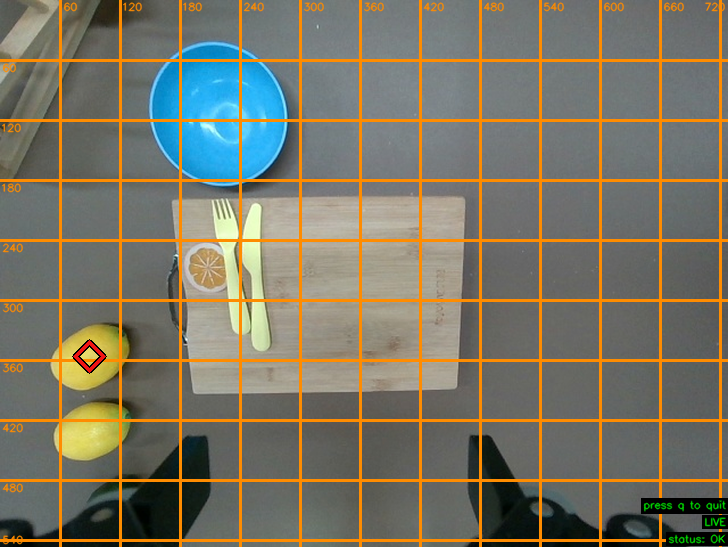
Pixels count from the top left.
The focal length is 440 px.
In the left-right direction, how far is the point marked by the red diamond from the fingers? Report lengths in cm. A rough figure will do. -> 30cm to the left, more or less.
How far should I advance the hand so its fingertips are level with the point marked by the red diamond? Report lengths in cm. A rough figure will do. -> About 31cm, forward only.
